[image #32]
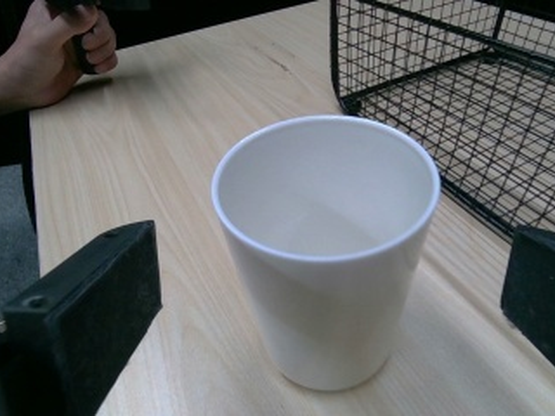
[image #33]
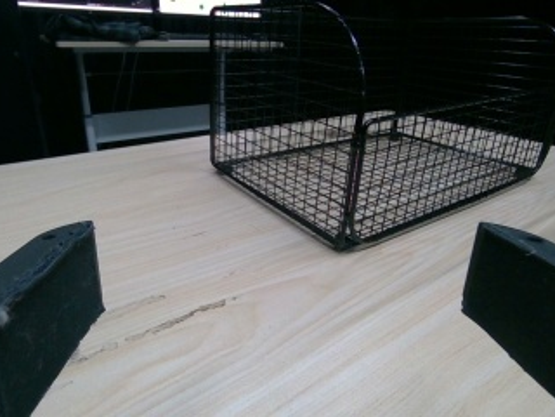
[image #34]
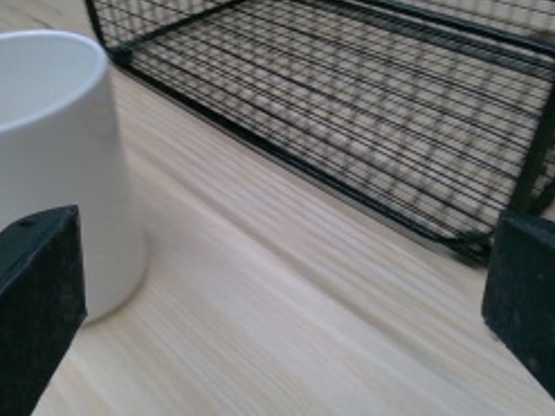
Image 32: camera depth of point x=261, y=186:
15.1 centimeters
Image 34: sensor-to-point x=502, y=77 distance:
34.9 centimeters
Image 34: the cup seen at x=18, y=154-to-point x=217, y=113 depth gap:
17.4 centimeters
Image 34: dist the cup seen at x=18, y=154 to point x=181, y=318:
10.1 centimeters
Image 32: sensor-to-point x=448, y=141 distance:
29.5 centimeters
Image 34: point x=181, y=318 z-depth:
20.7 centimeters
